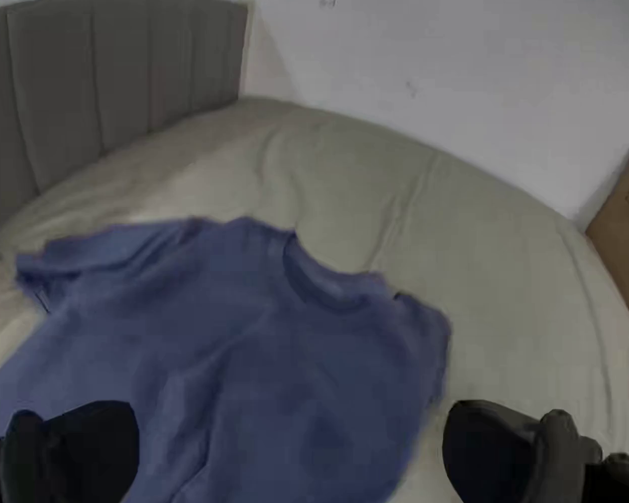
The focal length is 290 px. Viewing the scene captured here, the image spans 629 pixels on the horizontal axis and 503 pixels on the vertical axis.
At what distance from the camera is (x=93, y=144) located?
0.420 meters

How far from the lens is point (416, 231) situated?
421 mm

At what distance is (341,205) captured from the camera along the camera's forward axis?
16.82 inches

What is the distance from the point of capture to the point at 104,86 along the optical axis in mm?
388

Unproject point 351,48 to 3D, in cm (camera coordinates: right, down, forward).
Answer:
(13.4, -66.2, 78.5)

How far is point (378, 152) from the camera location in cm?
64.7

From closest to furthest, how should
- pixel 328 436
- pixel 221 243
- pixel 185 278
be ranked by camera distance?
pixel 328 436 < pixel 185 278 < pixel 221 243

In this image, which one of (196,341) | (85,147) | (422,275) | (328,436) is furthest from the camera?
(85,147)

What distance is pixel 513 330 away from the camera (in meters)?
0.316

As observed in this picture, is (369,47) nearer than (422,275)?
No

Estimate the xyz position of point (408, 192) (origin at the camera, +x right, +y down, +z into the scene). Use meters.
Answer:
(0.178, -0.114, 0.520)

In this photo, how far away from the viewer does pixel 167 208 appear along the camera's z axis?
1.115 feet

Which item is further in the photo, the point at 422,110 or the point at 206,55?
the point at 422,110

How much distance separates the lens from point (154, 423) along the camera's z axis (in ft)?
0.505

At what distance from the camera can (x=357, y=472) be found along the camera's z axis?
154 millimetres

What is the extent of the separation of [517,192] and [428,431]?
904 millimetres

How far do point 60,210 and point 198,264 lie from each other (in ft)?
0.833

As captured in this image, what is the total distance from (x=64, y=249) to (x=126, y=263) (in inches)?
3.67

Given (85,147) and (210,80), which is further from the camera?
(210,80)

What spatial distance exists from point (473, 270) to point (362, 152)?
36.4cm

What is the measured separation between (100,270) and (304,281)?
208 millimetres

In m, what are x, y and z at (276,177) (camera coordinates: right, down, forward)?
(-0.060, -0.120, 0.449)

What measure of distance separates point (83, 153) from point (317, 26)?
0.793 meters
